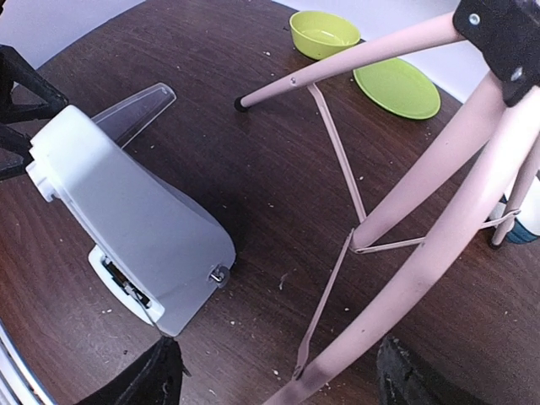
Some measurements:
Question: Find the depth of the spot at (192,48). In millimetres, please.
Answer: Close to 410 mm.

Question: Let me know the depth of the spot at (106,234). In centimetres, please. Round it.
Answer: About 11 cm from the camera.

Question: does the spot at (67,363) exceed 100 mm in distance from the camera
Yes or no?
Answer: Yes.

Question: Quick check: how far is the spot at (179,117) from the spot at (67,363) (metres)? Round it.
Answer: Just about 0.31 m.

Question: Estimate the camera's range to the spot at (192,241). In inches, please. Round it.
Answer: Depth: 7 in.

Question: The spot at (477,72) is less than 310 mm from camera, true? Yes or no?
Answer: No.

